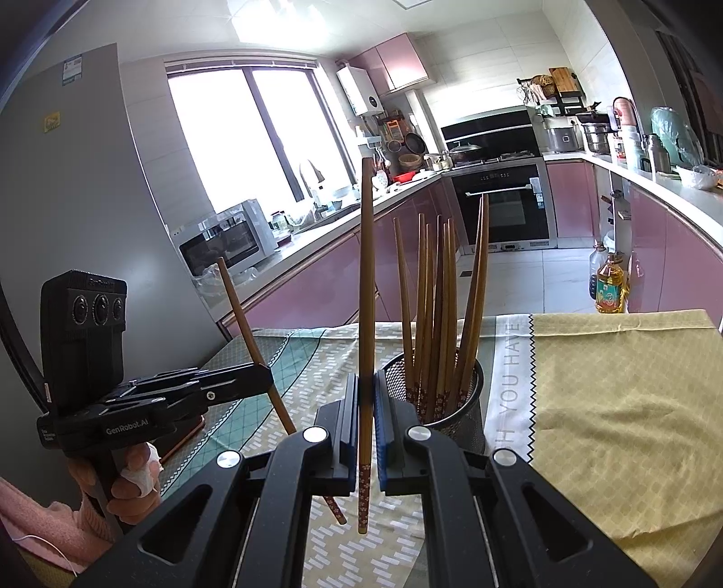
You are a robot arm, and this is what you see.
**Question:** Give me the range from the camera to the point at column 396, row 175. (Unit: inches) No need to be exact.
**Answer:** I'd say 96 inches.

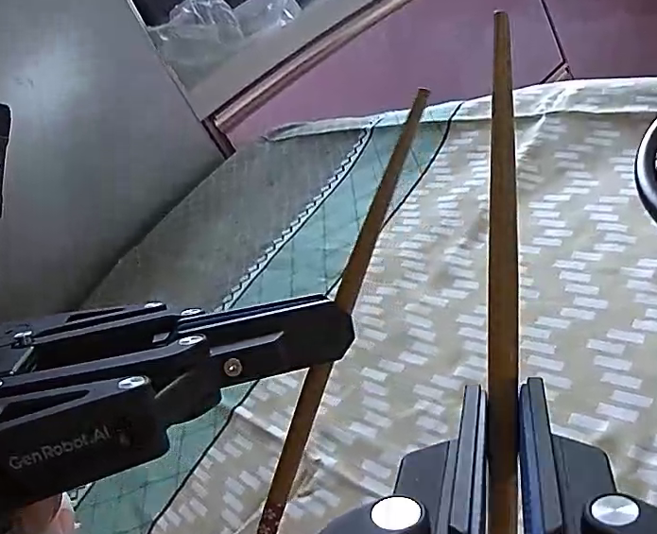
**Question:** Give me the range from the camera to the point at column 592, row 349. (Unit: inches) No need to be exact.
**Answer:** I'd say 8 inches.

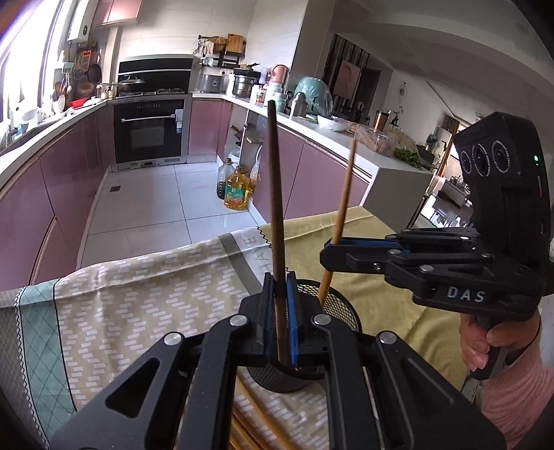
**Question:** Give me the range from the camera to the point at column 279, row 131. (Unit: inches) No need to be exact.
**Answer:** I'd say 44 inches.

